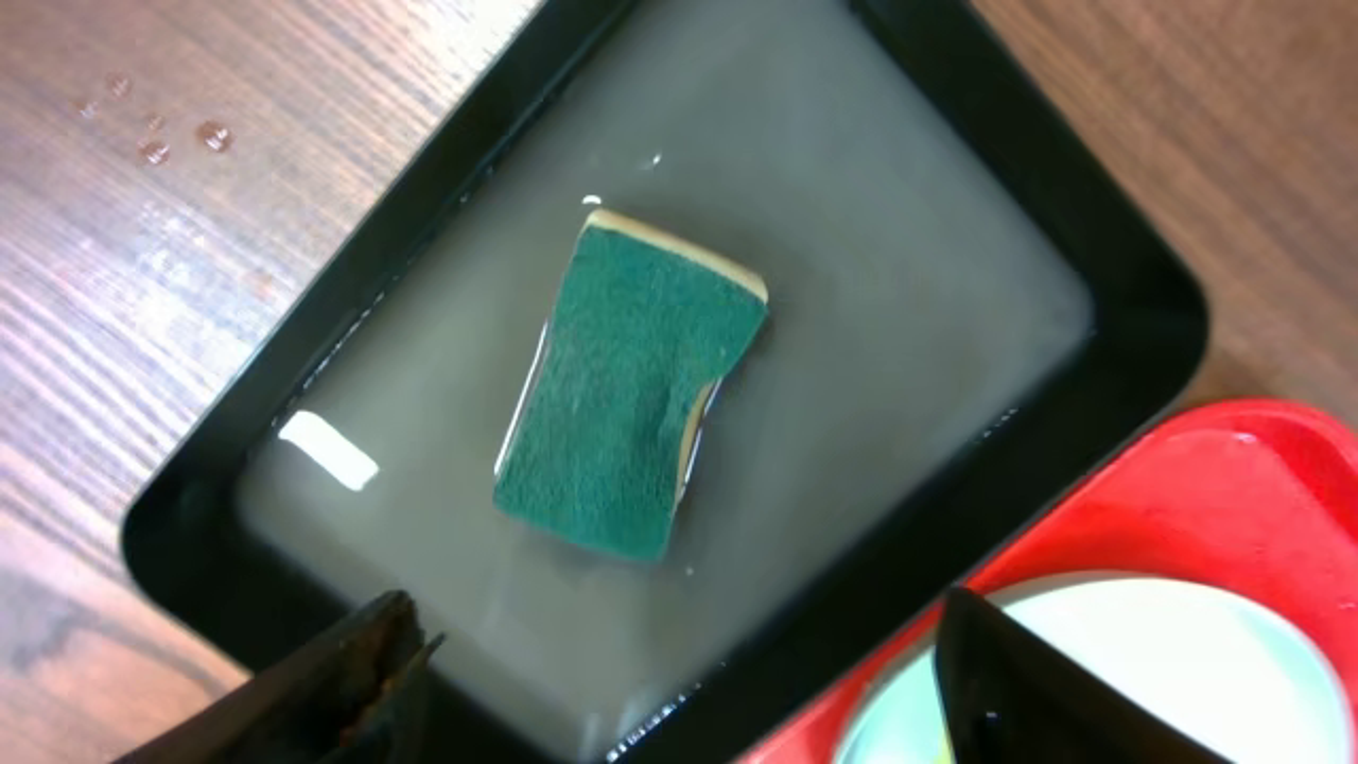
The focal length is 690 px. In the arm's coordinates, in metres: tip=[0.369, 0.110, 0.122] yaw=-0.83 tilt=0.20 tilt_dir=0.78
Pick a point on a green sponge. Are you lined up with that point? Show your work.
Green sponge: at (658, 315)
Going straight down, the gripper lands at: (680, 410)
Offset right in the picture ≈ -0.005 m
Offset up in the picture ≈ 0.028 m
Picture right, in the arm's axes = (cos(yaw), sin(yaw)) = (cos(-0.83), sin(-0.83)) = (0.675, -0.738)
Picture up, in the arm's axes = (-sin(yaw), cos(yaw)) = (0.738, 0.675)
Move = offset right * picture right + offset up * picture up = -0.005 * (0.675, -0.738) + 0.028 * (0.738, 0.675) = (0.017, 0.023) m
Target = tip + move = (0.369, 0.110) + (0.017, 0.023) = (0.386, 0.133) m
Distance to move = sqrt(0.017^2 + 0.023^2) = 0.029 m
Lined up (within 0.02 m)? 0.029 >= 0.02, so no
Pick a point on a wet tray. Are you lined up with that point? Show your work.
Wet tray: at (828, 134)
Going straight down, the gripper lands at: (680, 410)
Offset right in the picture ≈ 0.043 m
Offset up in the picture ≈ 0.078 m
Picture right, in the arm's axes = (cos(yaw), sin(yaw)) = (cos(-0.83), sin(-0.83)) = (0.675, -0.738)
Picture up, in the arm's axes = (-sin(yaw), cos(yaw)) = (0.738, 0.675)
Move = offset right * picture right + offset up * picture up = 0.043 * (0.675, -0.738) + 0.078 * (0.738, 0.675) = (0.087, 0.021) m
Target = tip + move = (0.369, 0.110) + (0.087, 0.021) = (0.456, 0.131) m
Distance to move = sqrt(0.087^2 + 0.021^2) = 0.089 m
Lined up (within 0.02 m)? 0.089 >= 0.02, so no
